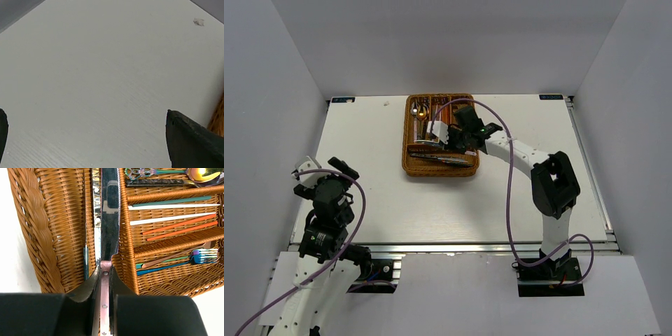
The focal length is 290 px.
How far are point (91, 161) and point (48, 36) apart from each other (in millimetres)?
229

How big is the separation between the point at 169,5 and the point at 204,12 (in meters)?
0.09

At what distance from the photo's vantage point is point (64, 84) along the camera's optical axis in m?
0.46

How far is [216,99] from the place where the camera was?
55.6 cm

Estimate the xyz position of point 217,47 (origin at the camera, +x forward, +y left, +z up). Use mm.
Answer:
(634, -228, 79)

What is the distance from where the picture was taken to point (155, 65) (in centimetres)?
54.8

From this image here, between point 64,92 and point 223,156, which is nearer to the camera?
point 223,156

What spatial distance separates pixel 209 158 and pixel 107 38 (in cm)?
46.2

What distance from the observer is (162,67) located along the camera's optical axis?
55.0 centimetres

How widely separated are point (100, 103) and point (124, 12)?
0.23 metres

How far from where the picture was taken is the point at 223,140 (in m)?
0.10

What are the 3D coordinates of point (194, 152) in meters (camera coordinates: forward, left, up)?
(0.107, -0.030, -0.025)

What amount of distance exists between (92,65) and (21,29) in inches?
5.42

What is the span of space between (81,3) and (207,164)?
1.688 ft

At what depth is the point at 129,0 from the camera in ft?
2.02

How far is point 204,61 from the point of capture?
1.964 ft

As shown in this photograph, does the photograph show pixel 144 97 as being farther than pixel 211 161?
Yes

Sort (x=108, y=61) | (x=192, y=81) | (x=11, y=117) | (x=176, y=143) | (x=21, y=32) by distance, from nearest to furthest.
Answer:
(x=176, y=143)
(x=11, y=117)
(x=21, y=32)
(x=108, y=61)
(x=192, y=81)

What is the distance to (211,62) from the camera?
60.5cm

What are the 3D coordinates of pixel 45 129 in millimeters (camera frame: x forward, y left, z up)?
(410, 97, -65)

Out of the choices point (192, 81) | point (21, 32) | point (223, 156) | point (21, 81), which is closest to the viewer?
point (223, 156)

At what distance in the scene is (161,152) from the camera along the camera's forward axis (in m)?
0.46
